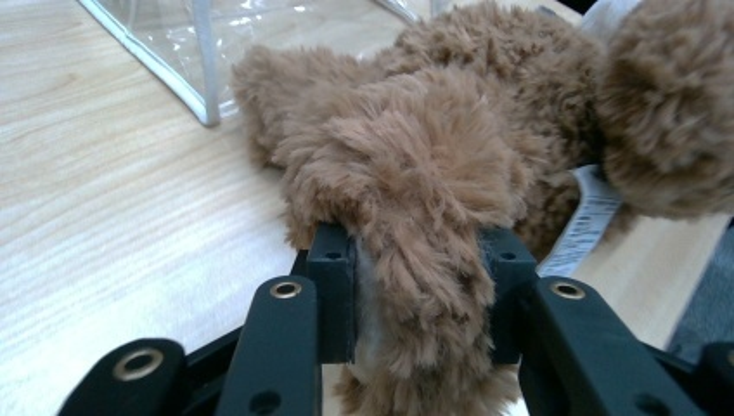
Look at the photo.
The surface at (338, 21) and the surface at (85, 276): distance?
Answer: approximately 302 mm
The surface at (679, 87) and the surface at (506, 330): distance?
Answer: approximately 104 mm
The surface at (418, 186) and the surface at (37, 84): distance?
Answer: approximately 279 mm
